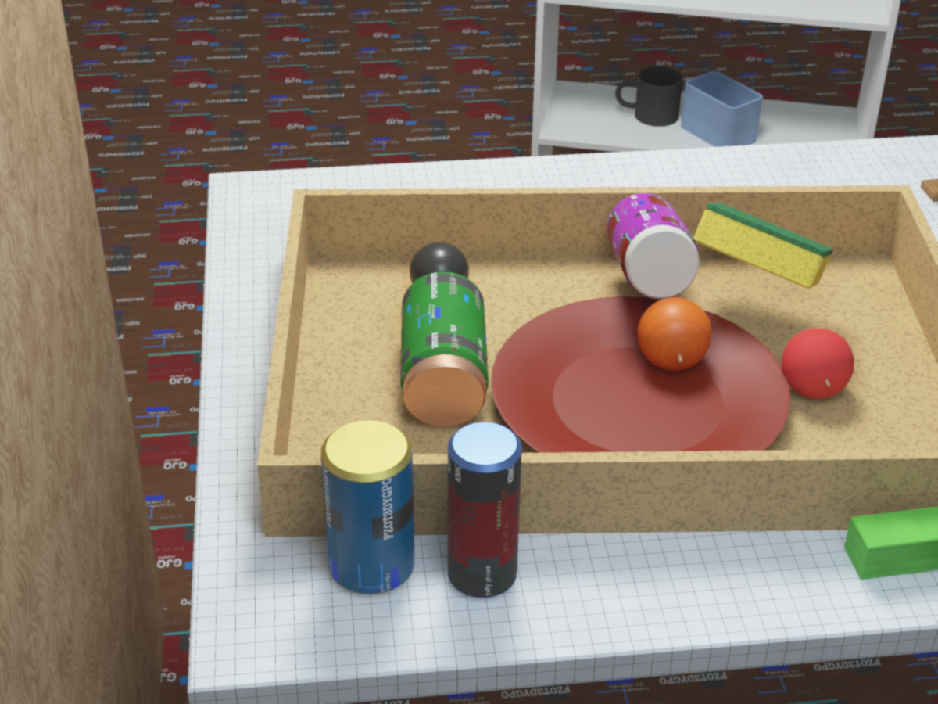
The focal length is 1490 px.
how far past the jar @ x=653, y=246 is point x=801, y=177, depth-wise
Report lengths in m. 0.31
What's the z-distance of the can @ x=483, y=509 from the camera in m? 1.05
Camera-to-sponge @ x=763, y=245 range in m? 1.31
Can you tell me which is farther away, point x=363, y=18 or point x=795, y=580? point x=363, y=18
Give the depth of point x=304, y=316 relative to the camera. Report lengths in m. 1.39
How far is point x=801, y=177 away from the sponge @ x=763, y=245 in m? 0.33
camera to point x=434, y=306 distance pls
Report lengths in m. 1.28
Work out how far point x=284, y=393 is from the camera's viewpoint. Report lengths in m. 1.22
